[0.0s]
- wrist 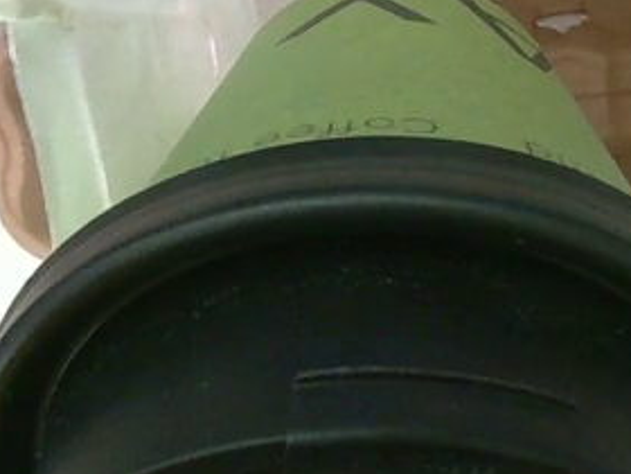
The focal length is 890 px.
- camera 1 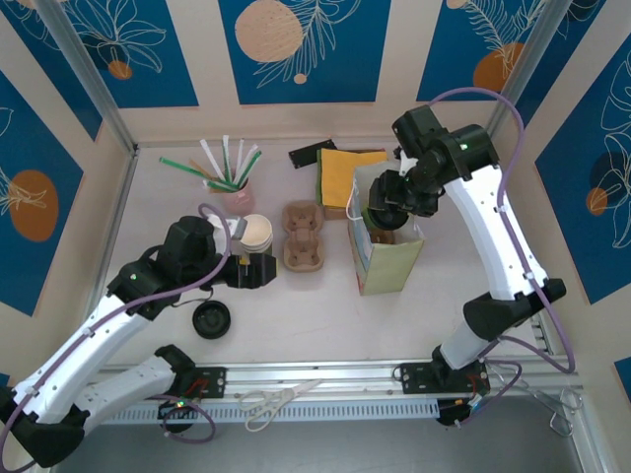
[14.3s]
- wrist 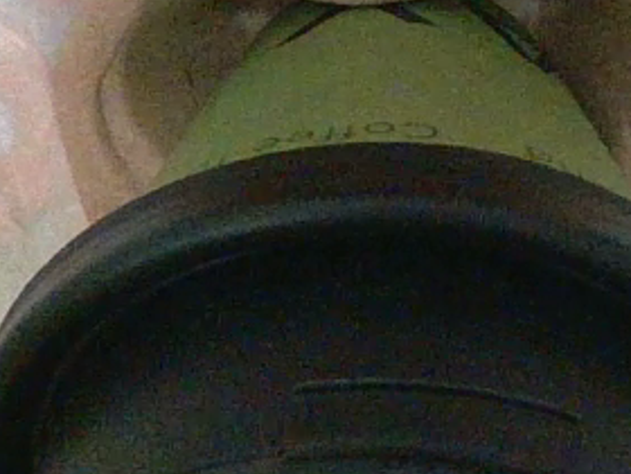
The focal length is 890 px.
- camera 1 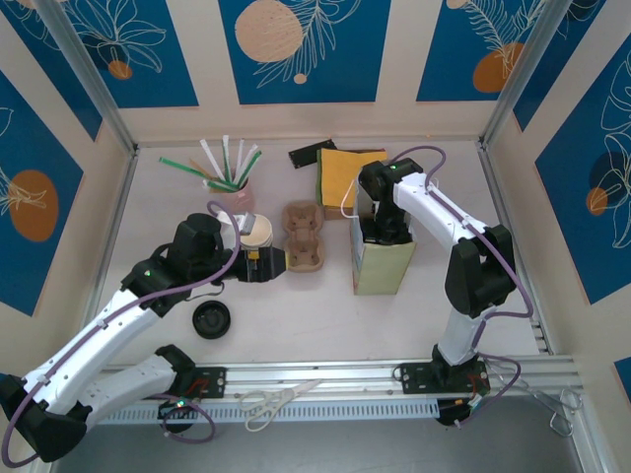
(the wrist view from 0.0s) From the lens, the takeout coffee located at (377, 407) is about 0.062 m away.
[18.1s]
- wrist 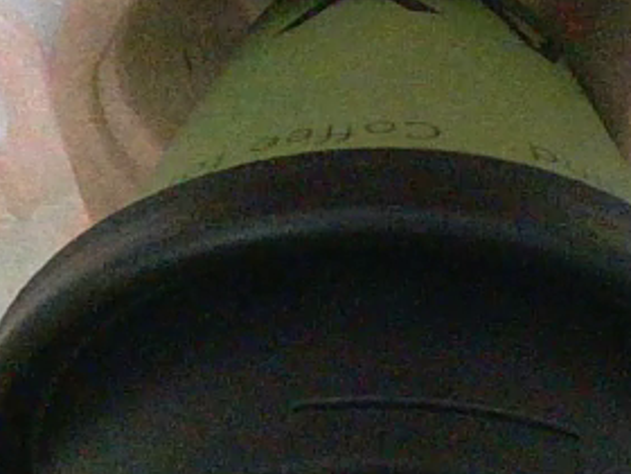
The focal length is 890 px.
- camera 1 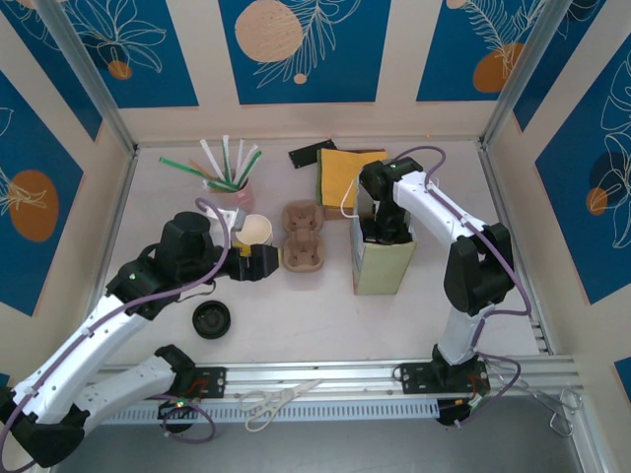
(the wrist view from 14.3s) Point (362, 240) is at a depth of 0.070 m.
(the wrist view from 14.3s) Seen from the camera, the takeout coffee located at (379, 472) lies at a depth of 0.057 m.
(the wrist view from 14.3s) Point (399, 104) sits 0.093 m from the camera.
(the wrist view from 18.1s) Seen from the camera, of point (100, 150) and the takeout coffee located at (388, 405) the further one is point (100, 150).
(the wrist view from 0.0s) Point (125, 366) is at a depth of 0.076 m.
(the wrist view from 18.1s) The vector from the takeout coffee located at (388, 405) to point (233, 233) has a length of 0.019 m.
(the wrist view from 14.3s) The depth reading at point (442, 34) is 0.121 m.
